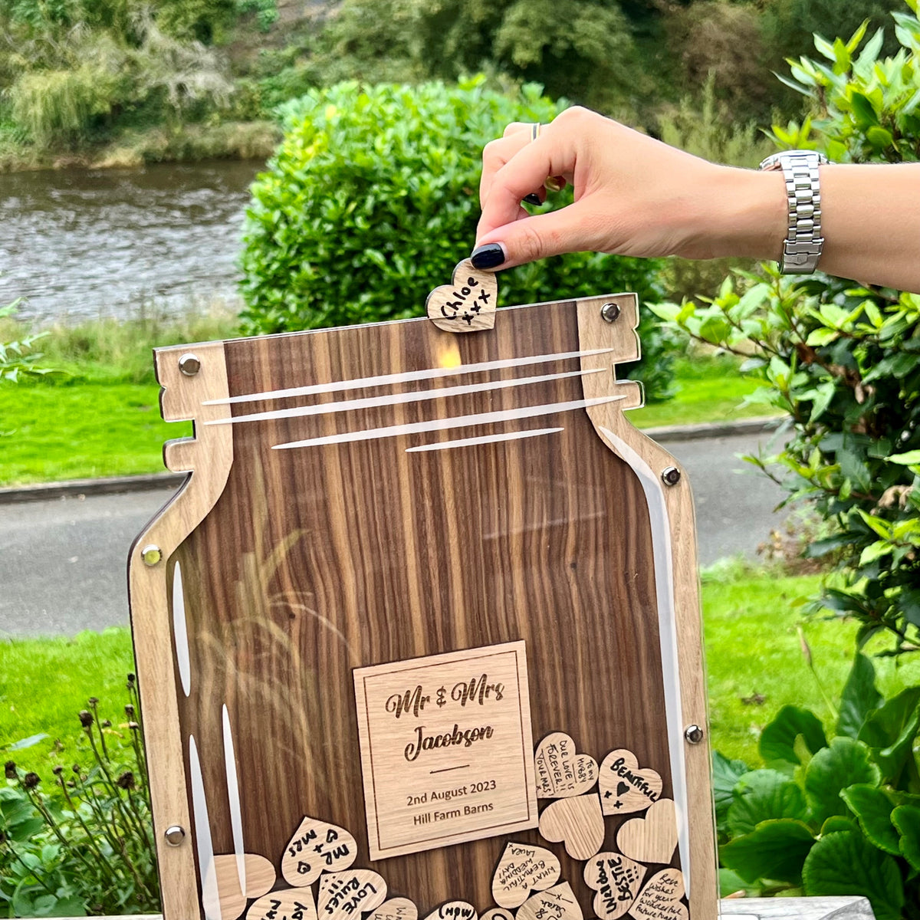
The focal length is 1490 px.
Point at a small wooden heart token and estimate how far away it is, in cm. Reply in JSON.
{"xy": [317, 852], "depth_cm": 71.4}
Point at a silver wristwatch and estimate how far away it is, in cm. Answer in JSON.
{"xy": [800, 208], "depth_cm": 75.6}
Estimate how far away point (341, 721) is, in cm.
71.4
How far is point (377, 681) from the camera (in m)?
0.716
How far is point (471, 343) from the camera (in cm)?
72.0
